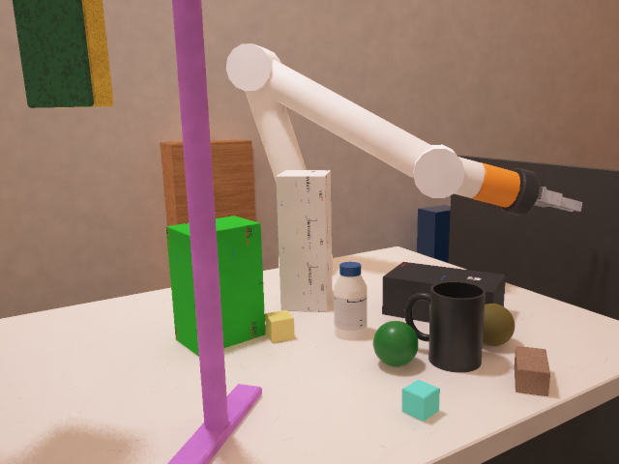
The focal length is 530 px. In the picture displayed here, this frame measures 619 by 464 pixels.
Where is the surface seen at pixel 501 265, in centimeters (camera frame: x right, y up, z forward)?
(43.5, -7.6, 119.4)

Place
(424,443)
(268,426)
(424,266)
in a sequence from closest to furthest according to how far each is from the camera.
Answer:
(424,443) < (268,426) < (424,266)

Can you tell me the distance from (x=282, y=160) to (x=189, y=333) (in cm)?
39.3

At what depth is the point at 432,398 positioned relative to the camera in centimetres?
55.3

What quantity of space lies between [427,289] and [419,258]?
353mm

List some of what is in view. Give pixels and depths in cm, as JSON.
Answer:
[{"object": "mug", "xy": [453, 325], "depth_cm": 63.5}, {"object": "box", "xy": [233, 281], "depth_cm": 72.5}, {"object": "ball", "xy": [497, 325], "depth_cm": 68.6}]

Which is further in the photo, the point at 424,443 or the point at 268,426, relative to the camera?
the point at 268,426

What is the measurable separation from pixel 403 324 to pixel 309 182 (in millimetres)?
268

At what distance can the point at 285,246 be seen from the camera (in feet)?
2.745

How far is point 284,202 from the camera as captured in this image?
32.31 inches

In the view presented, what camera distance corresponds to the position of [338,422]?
553mm

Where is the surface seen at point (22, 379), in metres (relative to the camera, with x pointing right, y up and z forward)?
(-0.349, -0.180, 0.668)

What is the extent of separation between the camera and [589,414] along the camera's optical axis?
1.044m

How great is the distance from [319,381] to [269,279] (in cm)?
40.2

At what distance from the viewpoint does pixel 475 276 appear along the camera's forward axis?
2.646 ft

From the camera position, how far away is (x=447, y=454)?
0.497m

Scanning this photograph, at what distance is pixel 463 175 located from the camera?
0.845 m

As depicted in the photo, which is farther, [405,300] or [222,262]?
[405,300]
